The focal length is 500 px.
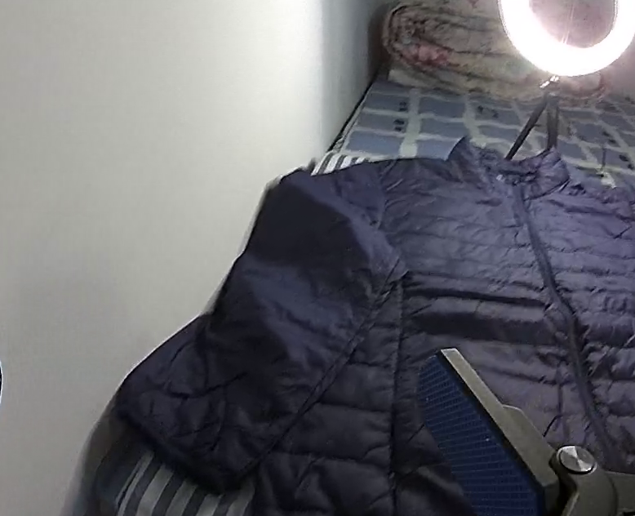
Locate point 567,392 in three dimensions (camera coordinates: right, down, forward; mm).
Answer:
(242, 129, 425)

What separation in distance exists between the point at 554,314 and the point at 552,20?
0.520 m

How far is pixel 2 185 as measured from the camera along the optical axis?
0.219 metres

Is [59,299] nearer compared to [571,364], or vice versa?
[59,299]

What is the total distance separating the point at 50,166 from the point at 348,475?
0.974 feet

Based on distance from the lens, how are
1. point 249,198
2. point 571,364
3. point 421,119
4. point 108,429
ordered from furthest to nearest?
point 421,119 → point 249,198 → point 571,364 → point 108,429

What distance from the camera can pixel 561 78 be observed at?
783mm

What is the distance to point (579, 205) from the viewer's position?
74.4 cm

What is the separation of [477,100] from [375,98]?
0.299 meters

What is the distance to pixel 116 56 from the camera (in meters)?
0.292

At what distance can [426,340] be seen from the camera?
48.6 cm

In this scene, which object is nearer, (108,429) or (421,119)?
(108,429)

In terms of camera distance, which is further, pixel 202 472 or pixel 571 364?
pixel 571 364

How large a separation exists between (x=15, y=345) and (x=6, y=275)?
1.77 inches

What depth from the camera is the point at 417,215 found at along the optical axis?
69.9 cm

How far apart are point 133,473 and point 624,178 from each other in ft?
3.449

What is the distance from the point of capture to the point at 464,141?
2.768 feet

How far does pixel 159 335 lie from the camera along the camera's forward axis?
1.394ft

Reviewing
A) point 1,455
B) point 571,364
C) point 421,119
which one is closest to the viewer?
point 1,455

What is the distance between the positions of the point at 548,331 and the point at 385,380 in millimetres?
195

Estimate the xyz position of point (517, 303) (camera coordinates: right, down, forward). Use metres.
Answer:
(0.226, 0.054, 0.535)

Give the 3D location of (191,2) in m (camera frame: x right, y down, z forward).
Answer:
(-0.098, -0.213, 0.371)

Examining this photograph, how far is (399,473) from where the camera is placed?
14.16 inches
